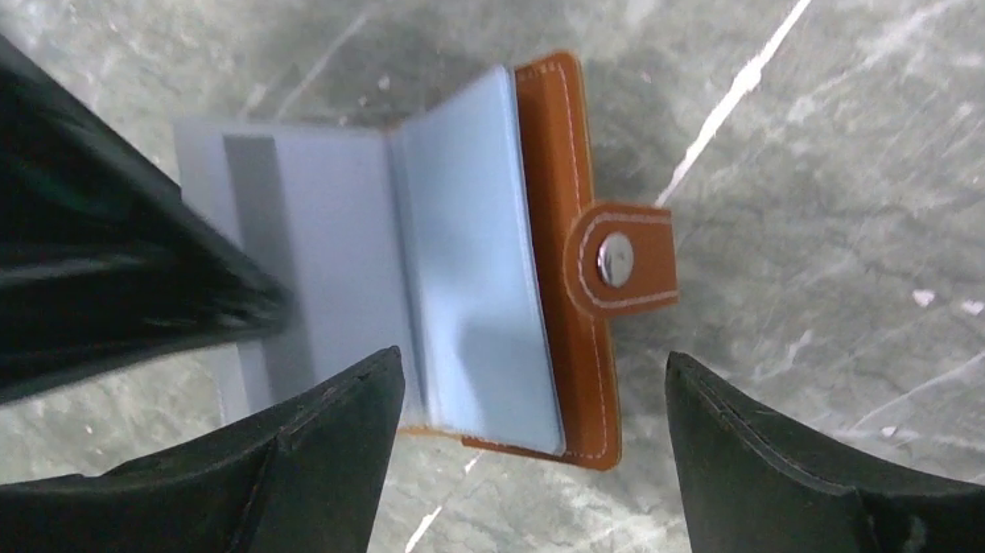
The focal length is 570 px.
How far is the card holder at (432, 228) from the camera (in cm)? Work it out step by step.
True size ≈ 10.2 cm
Edges: (294, 312), (672, 244)
Size in the image = sqrt((672 - 294)^2 + (312 - 244)^2) = 384 px
Depth = focal length * true size / size in the image = 570 * 10.2 / 384 = 15.1 cm
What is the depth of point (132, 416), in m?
0.24
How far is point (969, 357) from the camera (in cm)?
14.1
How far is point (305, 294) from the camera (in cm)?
15.4
